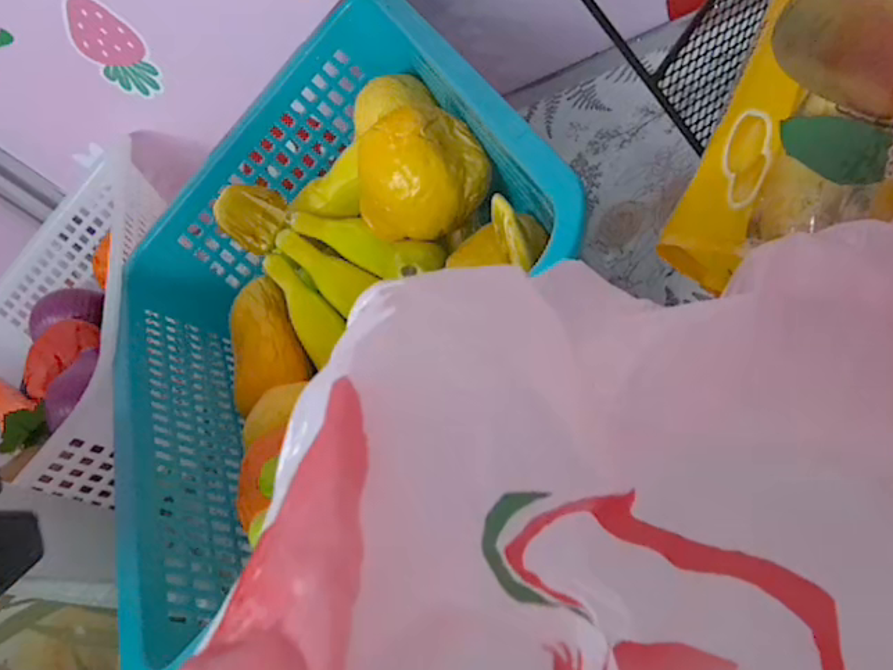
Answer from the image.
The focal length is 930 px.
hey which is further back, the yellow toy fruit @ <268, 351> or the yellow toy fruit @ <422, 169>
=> The yellow toy fruit @ <268, 351> is farther.
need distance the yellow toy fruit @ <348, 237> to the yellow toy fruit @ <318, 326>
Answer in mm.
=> Straight line: 52 mm.
